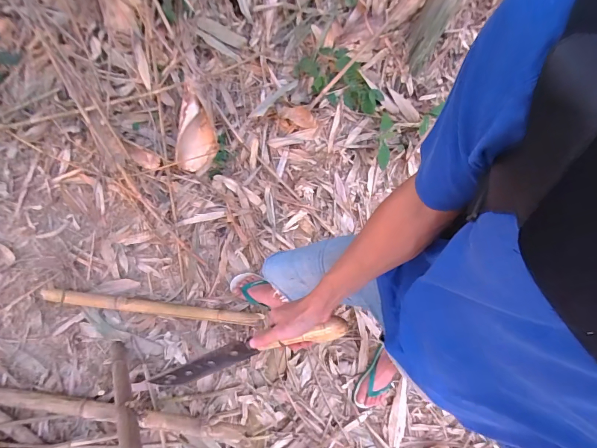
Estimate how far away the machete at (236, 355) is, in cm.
62.1
